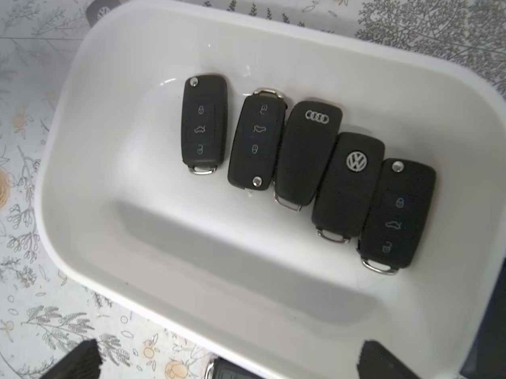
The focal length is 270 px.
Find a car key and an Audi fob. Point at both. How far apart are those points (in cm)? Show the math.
Car key: pixel (263, 113), depth ≈ 18.9 cm
Audi fob: pixel (394, 226), depth ≈ 16.8 cm
Difference in the image plane ≈ 10.7 cm
Depth difference = 18.9 - 16.8 = 2.1 cm
Straight-line distance = sqrt(difference in the image plane^2 + depth difference^2) = sqrt(10.7^2 + 2.1^2) = 10.9 cm
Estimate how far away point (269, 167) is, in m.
0.19
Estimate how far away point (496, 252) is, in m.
0.12
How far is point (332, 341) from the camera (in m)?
0.17
